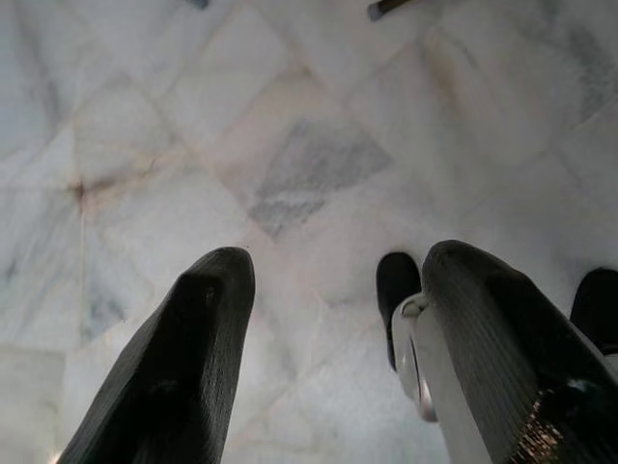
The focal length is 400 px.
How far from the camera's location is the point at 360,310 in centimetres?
66.8

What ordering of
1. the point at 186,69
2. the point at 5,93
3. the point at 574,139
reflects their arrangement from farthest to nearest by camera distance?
the point at 5,93 > the point at 186,69 > the point at 574,139

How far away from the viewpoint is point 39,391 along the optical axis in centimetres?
76.5

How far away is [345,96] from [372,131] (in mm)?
80

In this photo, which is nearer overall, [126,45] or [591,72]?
[591,72]

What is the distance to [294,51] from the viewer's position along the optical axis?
0.708 meters

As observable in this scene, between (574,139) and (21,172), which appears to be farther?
(21,172)

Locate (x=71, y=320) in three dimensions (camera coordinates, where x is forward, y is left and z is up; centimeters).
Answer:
(75.6, 46.5, -17.3)

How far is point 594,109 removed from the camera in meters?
0.628

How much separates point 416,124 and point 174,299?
0.659 metres

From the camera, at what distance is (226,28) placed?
2.425 feet

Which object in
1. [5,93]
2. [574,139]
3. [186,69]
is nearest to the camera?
[574,139]

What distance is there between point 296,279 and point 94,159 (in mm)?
469

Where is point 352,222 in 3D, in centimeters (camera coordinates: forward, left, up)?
(67.5, -7.0, 1.4)

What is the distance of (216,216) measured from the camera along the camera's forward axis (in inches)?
28.11

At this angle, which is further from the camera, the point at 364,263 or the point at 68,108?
the point at 68,108

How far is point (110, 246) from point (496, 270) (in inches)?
31.16

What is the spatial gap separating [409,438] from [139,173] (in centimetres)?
67.5

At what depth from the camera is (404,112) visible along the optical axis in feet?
2.200

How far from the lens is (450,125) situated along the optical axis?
2.159ft

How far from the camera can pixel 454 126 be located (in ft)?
2.156

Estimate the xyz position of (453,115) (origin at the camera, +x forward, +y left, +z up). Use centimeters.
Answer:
(65.8, -23.7, 19.4)

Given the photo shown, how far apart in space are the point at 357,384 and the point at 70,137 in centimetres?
73.2
